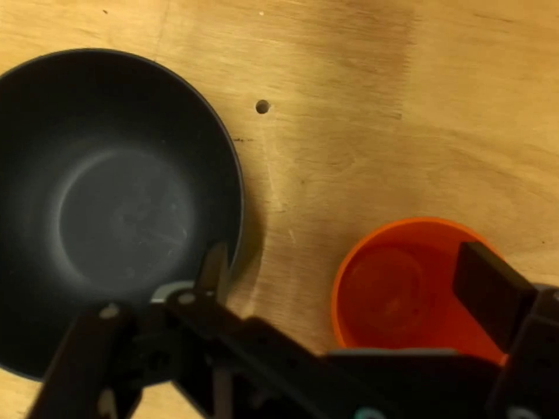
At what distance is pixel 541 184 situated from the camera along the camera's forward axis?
270 mm

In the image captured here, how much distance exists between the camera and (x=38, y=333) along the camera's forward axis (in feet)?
0.78

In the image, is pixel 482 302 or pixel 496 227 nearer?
pixel 482 302

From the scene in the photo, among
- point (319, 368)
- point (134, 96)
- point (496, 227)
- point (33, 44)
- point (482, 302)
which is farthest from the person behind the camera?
point (33, 44)

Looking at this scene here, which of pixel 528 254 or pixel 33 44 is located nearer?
pixel 528 254

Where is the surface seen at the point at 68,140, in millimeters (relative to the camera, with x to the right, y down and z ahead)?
(-135, -44, 269)

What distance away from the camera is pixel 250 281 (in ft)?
0.90

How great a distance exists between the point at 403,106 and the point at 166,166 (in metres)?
0.16

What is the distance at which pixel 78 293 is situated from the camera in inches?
10.67

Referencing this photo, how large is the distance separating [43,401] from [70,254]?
0.22 metres

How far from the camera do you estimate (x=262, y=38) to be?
29.1cm

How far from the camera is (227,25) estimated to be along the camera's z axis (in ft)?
0.96

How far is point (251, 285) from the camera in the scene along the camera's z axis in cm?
27.3

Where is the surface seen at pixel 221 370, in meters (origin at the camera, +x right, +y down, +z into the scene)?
(-0.013, 0.035, 0.093)

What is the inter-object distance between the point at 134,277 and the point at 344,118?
0.17 meters

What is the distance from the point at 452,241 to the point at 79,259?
226 millimetres

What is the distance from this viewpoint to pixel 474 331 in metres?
0.21

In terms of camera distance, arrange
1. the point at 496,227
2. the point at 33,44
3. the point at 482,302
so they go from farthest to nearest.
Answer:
1. the point at 33,44
2. the point at 496,227
3. the point at 482,302

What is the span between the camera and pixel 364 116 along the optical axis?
0.28 metres

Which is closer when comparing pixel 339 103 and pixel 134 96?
pixel 134 96

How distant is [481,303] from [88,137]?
24.3cm

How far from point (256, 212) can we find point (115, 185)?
0.10 meters

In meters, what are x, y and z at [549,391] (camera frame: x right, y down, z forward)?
(0.047, 0.032, 0.076)
